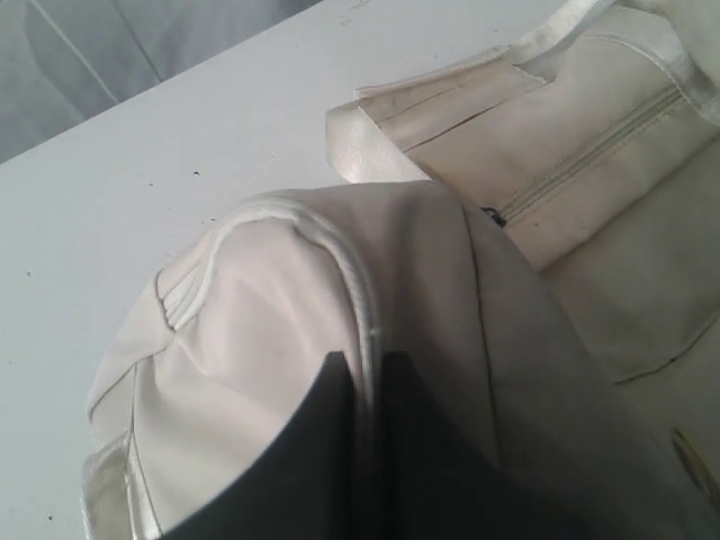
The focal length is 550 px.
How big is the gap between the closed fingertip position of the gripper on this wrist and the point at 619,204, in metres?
0.229

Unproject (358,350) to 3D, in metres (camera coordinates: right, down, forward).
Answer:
(0.000, 0.022, 0.116)

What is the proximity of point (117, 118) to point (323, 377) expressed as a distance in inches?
16.80

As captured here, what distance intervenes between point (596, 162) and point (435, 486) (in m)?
0.270

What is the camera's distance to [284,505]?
0.066 m

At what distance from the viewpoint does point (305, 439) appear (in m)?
0.082

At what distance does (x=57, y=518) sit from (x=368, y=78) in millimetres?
341

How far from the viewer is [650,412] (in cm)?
24.8

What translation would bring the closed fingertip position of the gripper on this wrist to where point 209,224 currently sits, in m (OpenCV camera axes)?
(-0.102, -0.046, 0.255)

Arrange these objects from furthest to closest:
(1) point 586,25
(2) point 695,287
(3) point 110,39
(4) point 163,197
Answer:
(3) point 110,39, (4) point 163,197, (1) point 586,25, (2) point 695,287

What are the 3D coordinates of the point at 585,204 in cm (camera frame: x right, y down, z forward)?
(12.0, -2.2, 29.5)

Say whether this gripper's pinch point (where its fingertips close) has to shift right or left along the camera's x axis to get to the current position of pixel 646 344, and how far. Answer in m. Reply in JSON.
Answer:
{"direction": "right", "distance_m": 0.134}

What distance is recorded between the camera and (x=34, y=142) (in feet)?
1.747

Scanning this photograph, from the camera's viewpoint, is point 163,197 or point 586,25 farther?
point 163,197

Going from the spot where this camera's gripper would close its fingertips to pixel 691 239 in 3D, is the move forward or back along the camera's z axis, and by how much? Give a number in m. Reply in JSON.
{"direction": "forward", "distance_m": 0.167}

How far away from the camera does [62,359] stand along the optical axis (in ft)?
1.106

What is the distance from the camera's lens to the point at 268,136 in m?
0.411

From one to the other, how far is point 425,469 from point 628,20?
33.2 centimetres

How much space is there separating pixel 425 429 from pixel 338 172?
29.8 cm

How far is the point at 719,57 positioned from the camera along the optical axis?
292mm

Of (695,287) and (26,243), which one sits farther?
(26,243)

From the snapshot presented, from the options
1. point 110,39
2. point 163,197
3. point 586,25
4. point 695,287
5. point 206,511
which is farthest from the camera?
point 110,39

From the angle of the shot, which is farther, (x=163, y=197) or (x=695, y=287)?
(x=163, y=197)

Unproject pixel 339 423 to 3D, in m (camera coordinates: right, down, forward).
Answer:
(-0.003, 0.028, 0.087)

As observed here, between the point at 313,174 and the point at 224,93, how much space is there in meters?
0.127

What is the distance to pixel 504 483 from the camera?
0.071 metres

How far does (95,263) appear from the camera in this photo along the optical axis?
0.375 metres
